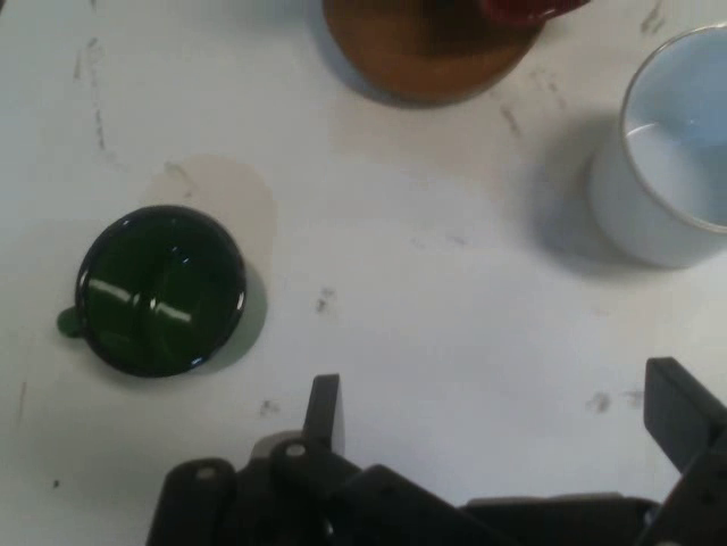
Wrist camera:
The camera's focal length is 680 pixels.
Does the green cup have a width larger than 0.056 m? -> Yes
